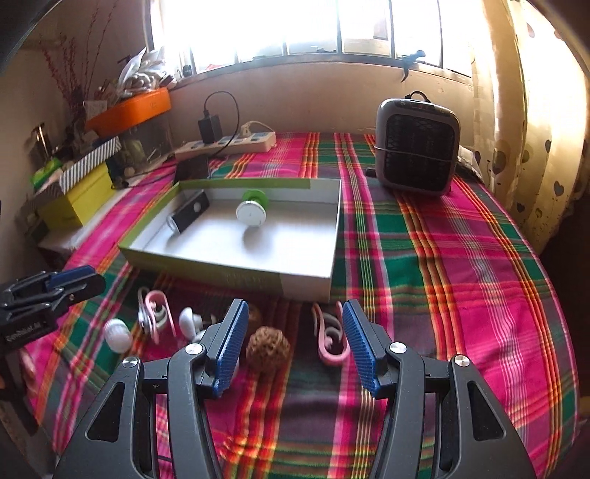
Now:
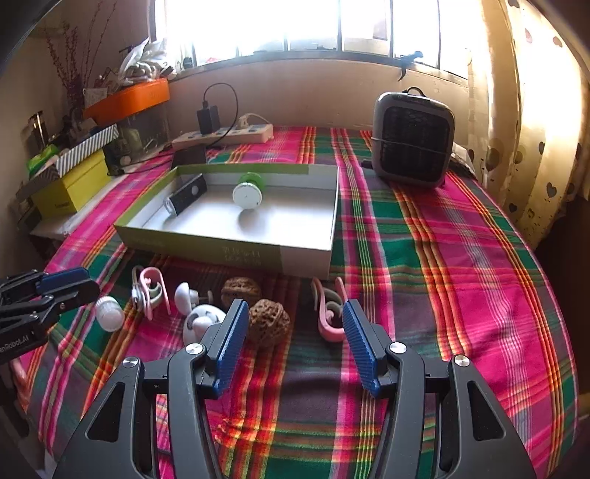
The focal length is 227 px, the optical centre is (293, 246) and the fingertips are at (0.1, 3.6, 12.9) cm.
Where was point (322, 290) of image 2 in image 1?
[322, 317]
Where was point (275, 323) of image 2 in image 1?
[275, 351]
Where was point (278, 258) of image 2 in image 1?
[279, 284]
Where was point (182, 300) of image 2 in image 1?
[187, 325]
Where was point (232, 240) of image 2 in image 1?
[233, 267]
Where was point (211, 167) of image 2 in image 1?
[212, 182]
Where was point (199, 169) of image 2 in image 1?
[201, 184]
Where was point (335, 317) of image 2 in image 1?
[334, 342]
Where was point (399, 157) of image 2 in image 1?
[403, 167]
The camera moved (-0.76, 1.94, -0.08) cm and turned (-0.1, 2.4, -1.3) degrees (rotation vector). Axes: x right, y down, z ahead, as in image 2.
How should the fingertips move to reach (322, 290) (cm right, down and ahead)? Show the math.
In image 1: (322, 317)
Lens distortion: small
Without the rotation = (322, 317) rotated by (0.1, -2.4, 1.3) degrees = (311, 317)
Disparity in y = 317 - 290 = 27 px
Pixels from centre = 317 - 246 = 71 px
Depth = (focal length × move down - pixels from centre × move ahead) / disparity = (227 × 1.94 - 71 × (-0.08)) / 27 = (440.38 - (-5.68)) / 27 = 446.06 / 27 = 16.5 cm
Right of the camera = (x - centre x) × depth / focal length = (322 - 293) × 16.5 / 227 = 2.1 cm
Down from the camera = (y - centre y) × depth / focal length = (290 - 246) × 16.5 / 227 = 3.2 cm
Offset = (right, down, depth) - fingertips = (2.1, 3.2, 16.5) - (0.1, 3.6, 12.9) = (2.0, -0.4, 3.6) cm
Is that point where the fingertips would close? no
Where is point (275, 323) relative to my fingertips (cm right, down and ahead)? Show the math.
In image 1: (275, 351)
Lens distortion: too large to triangulate
Depth by eye ≈ 13.7 cm
Right of the camera ≈ -1.1 cm
Down from the camera ≈ 4.8 cm
Offset = (right, down, depth) - fingertips = (-1.1, 4.8, 13.7) - (0.1, 3.6, 12.9) = (-1.2, 1.2, 0.8) cm
Is that point where the fingertips would close? maybe
